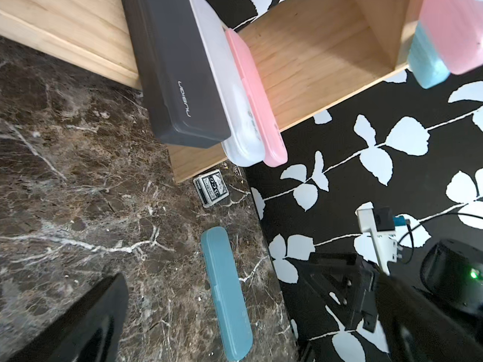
the black case at column 181, row 98 is the destination; in depth from the camera, the light blue case at column 228, row 299 goes closer
From the black case at column 181, row 98, the jaws are off to the right as seen in the photo.
The answer for where the black case at column 181, row 98 is vertically in the image relative to the light blue case at column 228, row 299 is up.
Best lateral move for the gripper to clear the light blue case at column 228, row 299: right.
